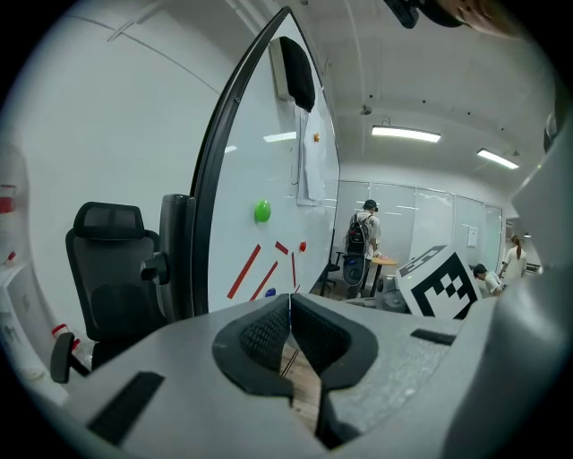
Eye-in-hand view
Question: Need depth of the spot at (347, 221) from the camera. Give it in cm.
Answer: 288.3

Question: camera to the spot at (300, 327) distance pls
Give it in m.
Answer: 0.088

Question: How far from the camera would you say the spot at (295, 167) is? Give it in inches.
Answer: 10.5

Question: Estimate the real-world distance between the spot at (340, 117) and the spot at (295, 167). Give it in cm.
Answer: 339.2

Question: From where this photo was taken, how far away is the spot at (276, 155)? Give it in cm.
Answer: 19.7

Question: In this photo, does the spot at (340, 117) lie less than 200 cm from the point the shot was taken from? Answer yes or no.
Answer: No

